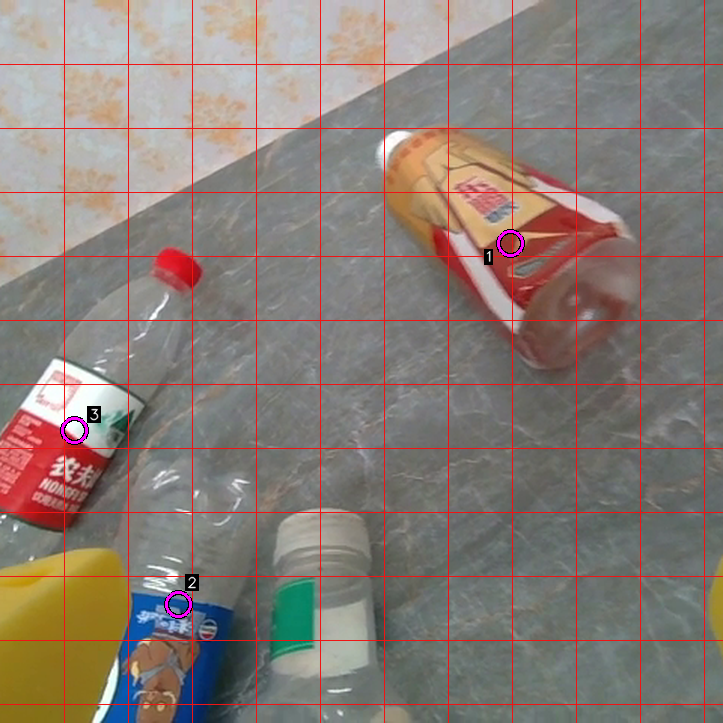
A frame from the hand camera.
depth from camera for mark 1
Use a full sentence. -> From where the picture was taken, mark 1 is about 25.5 centimeters away.
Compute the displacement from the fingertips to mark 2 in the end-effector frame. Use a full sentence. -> To touch mark 2, the robot must shift its gripper 10.1 centimeters left, 12.8 centimeters down and 10.6 centimeters forward.
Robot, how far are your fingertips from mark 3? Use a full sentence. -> The distance separating mark 3 from the fingertips is 32.0 centimeters.
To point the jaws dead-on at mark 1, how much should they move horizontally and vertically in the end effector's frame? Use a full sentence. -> To center mark 1 on the tool axis, the gripper moves 4.0 centimeters right and 0.5 centimeters up.
